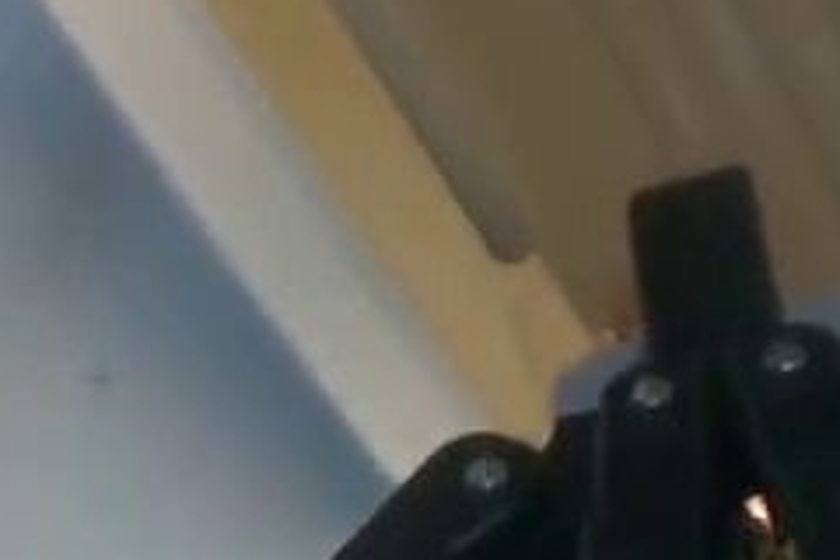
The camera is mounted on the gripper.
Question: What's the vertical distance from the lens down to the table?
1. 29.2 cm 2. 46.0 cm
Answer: 2

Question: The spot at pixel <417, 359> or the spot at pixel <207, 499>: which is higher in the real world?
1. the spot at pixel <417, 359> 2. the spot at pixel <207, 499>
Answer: 1

